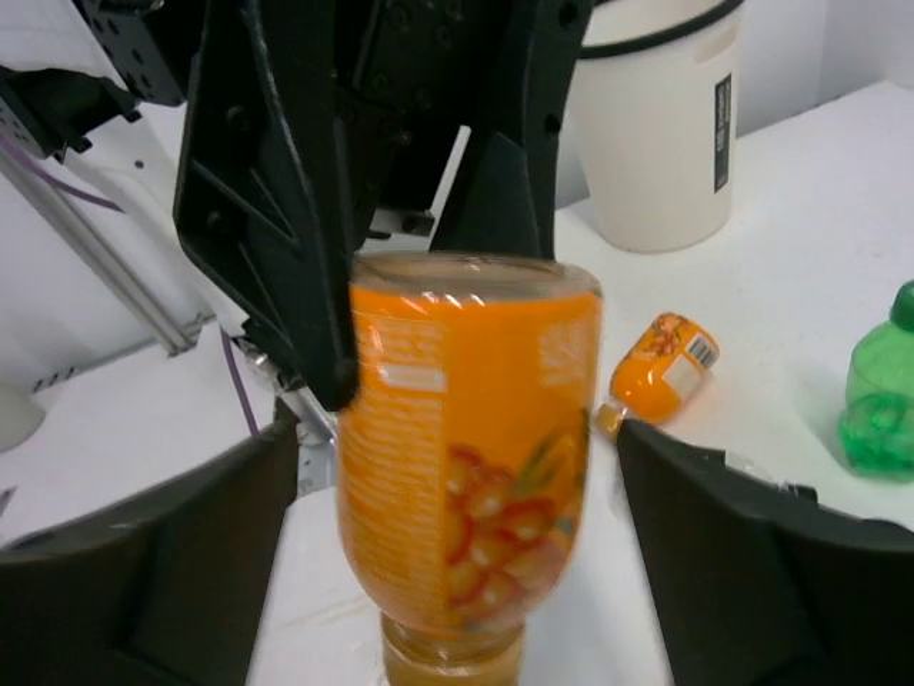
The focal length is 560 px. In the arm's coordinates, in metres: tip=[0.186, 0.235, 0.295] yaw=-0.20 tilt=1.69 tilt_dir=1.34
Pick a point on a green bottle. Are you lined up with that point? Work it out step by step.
Green bottle: at (879, 393)
Where the gripper would land if lowered straight down: (456, 435)
Offset right in the picture ≈ 0.213 m
Offset up in the picture ≈ 0.152 m
Picture right, in the arm's axes = (cos(yaw), sin(yaw)) = (cos(-0.20), sin(-0.20)) = (0.980, -0.199)
Picture up, in the arm's axes = (-sin(yaw), cos(yaw)) = (0.199, 0.980)
Move = offset right × picture right + offset up × picture up = 0.213 × (0.980, -0.199) + 0.152 × (0.199, 0.980) = (0.239, 0.107) m
Target = tip + move = (0.186, 0.235) + (0.239, 0.107) = (0.425, 0.342) m
Length of the move = √(0.239² + 0.107²) = 0.262 m
Lined up (within 0.02 m)? 0.262 ≥ 0.02, so no
